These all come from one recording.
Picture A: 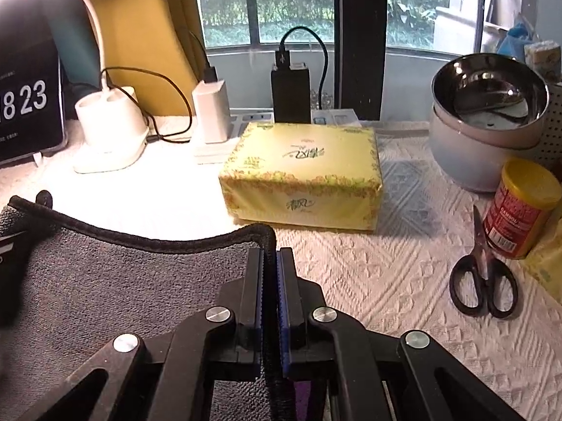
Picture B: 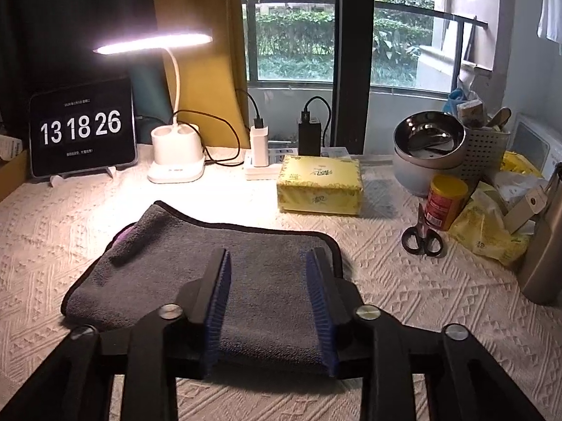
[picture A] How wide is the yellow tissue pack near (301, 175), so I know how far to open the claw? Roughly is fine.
12 centimeters.

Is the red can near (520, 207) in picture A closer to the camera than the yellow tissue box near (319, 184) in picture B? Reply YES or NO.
YES.

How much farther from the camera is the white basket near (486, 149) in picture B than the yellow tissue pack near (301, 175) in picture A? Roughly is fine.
19 centimeters.

